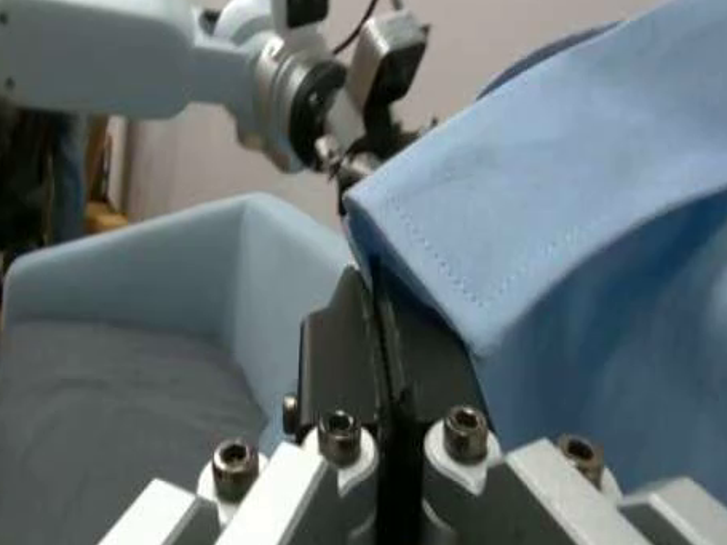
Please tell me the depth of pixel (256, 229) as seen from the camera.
About 1.34 m.

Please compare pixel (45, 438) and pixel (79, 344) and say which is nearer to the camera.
Pixel (45, 438).

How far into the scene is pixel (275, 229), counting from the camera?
About 1.28 m.

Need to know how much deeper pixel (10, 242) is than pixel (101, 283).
About 0.40 m.

